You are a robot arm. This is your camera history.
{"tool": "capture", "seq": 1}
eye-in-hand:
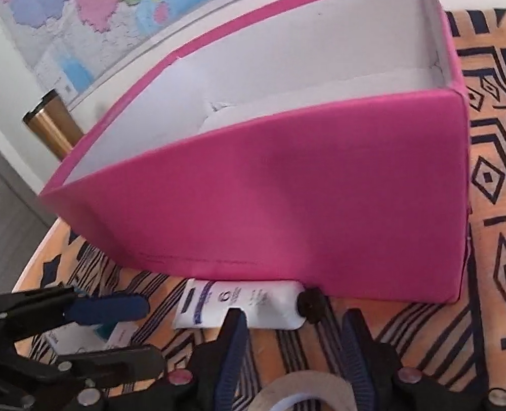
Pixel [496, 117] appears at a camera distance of 174 millimetres.
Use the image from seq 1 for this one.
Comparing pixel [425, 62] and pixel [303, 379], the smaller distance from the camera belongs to pixel [303, 379].
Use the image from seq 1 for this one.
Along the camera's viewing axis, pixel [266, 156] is 88 millimetres out.
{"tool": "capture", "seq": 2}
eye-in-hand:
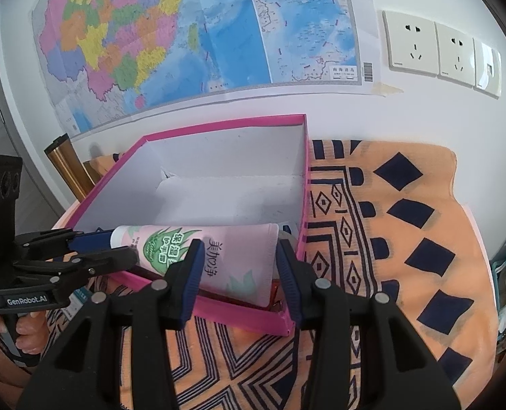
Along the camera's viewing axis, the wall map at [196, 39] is 234 millimetres out.
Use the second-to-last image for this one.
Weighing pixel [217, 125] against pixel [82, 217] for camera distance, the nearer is pixel [82, 217].
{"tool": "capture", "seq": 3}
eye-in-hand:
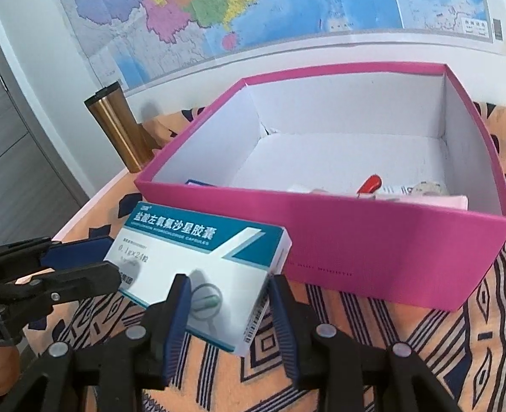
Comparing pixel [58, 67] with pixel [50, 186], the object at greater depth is pixel [50, 186].
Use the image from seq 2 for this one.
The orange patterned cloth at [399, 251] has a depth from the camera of 203 millimetres.
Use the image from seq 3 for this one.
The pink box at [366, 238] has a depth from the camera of 141 millimetres.
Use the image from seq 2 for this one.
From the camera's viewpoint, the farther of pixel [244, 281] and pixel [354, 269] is pixel [354, 269].
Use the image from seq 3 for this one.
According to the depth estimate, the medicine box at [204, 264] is 130 millimetres from the camera.
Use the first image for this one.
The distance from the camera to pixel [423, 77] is 237 millimetres.
